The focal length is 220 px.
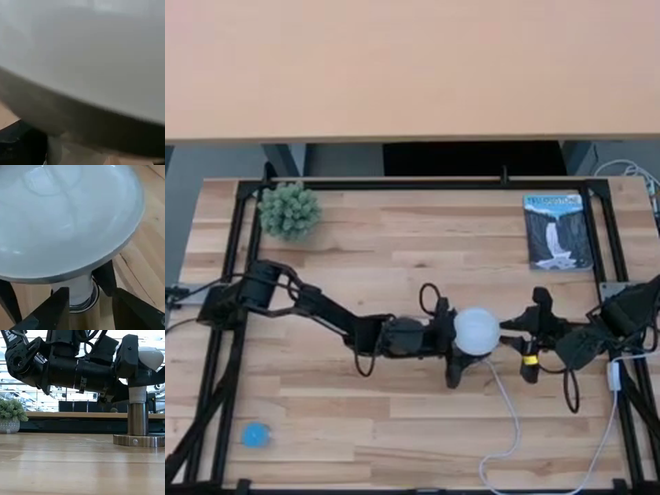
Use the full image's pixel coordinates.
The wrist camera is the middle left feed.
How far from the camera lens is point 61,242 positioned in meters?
0.098

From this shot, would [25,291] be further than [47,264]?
Yes

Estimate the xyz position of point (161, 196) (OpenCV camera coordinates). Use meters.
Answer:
(0.138, -0.088, 0.392)

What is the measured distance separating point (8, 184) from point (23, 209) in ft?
0.068

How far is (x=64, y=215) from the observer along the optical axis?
104 mm

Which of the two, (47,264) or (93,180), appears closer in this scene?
(47,264)

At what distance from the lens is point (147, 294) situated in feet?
0.851

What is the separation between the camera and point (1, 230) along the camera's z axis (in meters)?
0.103

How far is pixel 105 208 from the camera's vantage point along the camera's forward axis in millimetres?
107

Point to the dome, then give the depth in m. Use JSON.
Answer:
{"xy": [18, 278], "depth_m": 0.094}

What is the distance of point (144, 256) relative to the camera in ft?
0.985

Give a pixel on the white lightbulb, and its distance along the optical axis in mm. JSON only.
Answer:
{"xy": [50, 209], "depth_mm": 106}

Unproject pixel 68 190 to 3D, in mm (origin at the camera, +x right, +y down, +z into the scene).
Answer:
(-7, -29, 112)

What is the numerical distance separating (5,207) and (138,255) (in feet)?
0.745

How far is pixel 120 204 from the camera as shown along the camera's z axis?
10.8cm

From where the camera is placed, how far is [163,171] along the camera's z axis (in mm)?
450

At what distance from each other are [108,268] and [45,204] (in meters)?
0.064

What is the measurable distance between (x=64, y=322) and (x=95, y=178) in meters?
0.075

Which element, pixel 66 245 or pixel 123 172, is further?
pixel 123 172
